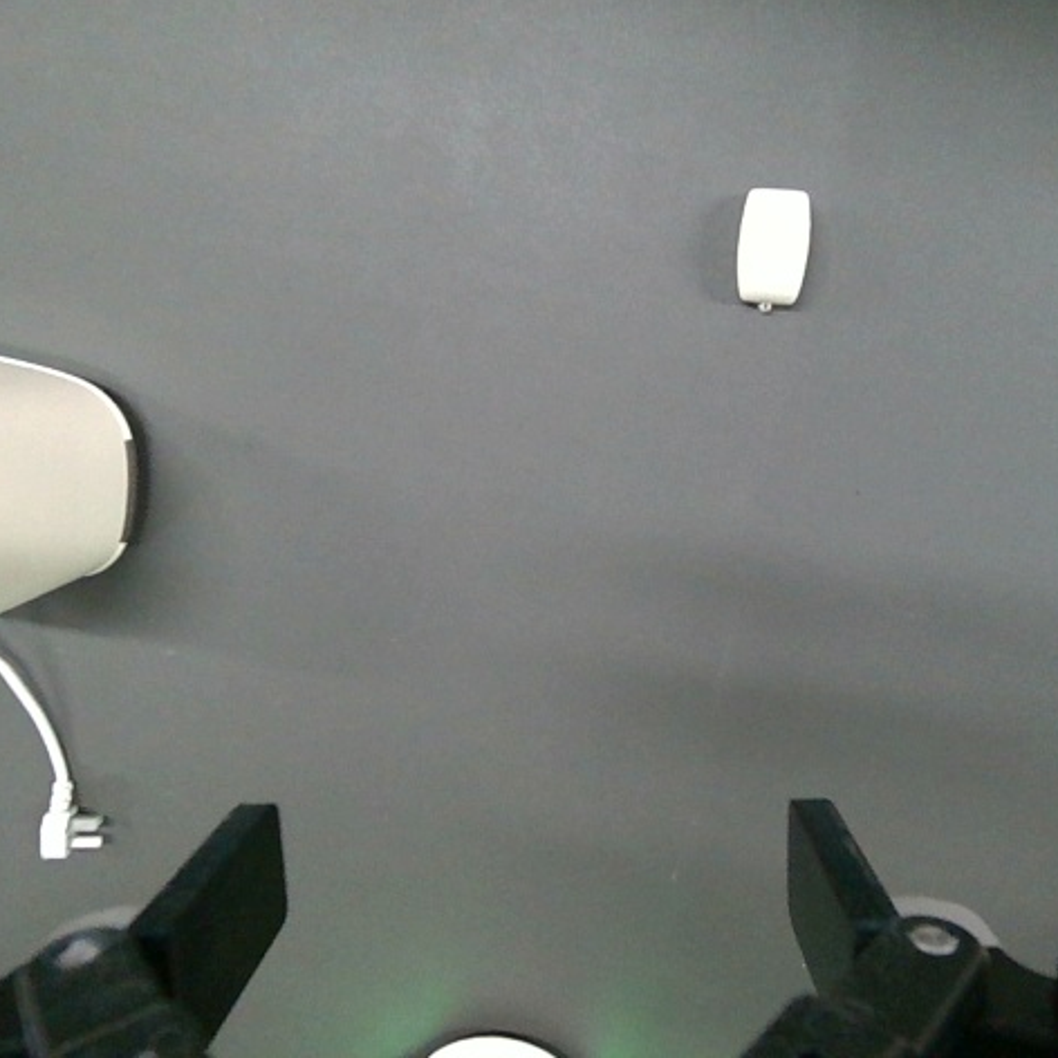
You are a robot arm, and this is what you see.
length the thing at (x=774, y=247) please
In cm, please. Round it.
7 cm

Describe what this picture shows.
A dark two-fingered gripper is held open over a plain grey surface with a small white object, part of a pale rounded item, and a white cable ending in a plug.

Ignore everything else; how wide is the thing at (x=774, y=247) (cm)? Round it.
4 cm

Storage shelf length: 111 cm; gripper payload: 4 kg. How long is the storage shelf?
111 cm

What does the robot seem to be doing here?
Possibly reaching for an object

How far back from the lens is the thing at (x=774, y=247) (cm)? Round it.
48 cm

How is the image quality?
The picture is a little soft and grainy, with the white objects looking overexposed.

